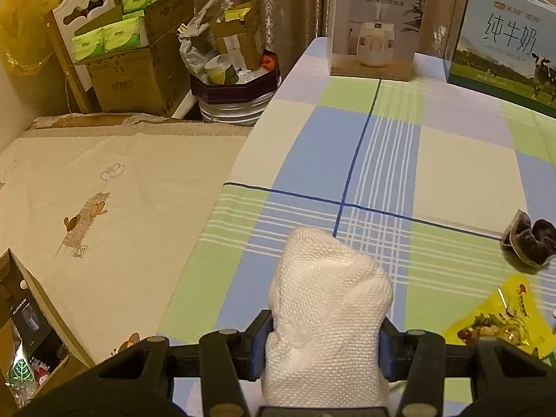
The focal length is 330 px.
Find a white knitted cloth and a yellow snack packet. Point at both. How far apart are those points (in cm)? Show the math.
White knitted cloth: at (331, 295), depth ~ 13.0 cm
Yellow snack packet: at (510, 315), depth ~ 25.1 cm
Gap in the image plane ~ 16.6 cm
Depth gap = 25.1 - 13.0 = 12.1 cm
Total distance = sqrt(gap in the image plane**2 + depth gap**2) = sqrt(16.6**2 + 12.1**2) = 20.5 cm
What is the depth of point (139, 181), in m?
0.71
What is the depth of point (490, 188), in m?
0.36
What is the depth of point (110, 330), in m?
0.49
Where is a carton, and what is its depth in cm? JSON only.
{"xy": [377, 4], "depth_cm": 38.2}
